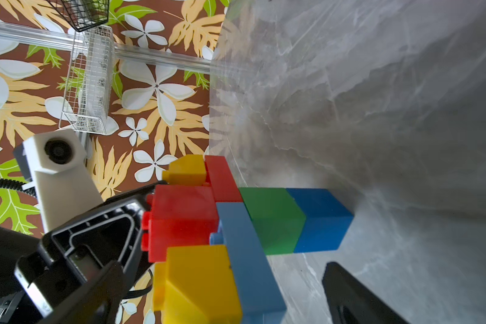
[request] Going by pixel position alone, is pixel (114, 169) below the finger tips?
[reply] No.
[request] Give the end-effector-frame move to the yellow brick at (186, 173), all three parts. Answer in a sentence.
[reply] Seen from the gripper's frame, the fingertips reach the yellow brick at (186, 173) by moving 1.2 inches to the left, 0.2 inches up and 3.0 inches forward.
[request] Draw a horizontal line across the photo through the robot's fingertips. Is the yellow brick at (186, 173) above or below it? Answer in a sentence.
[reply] In the photo, the yellow brick at (186, 173) is above the robot's fingertips.
